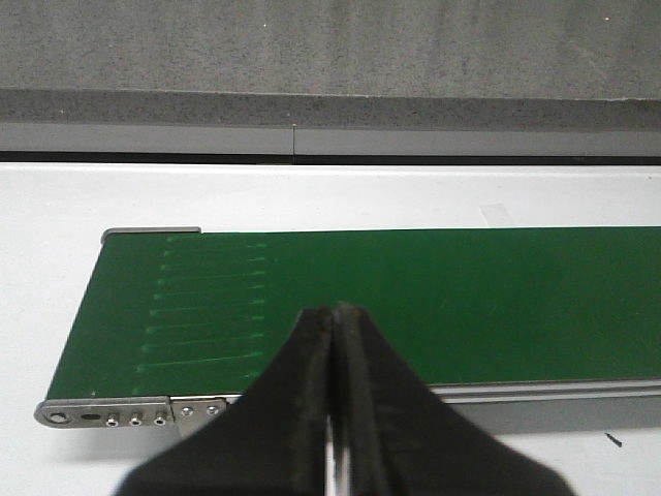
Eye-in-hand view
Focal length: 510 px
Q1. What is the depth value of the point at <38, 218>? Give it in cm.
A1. 52.5 centimetres from the camera.

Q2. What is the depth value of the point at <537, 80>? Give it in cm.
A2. 60.0 centimetres from the camera.

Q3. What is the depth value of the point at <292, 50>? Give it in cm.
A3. 63.3 centimetres from the camera.

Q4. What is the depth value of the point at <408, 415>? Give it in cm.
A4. 7.3 centimetres from the camera.

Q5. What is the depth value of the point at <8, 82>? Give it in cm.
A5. 53.9 centimetres from the camera.

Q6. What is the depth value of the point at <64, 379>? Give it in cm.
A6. 32.3 centimetres from the camera.

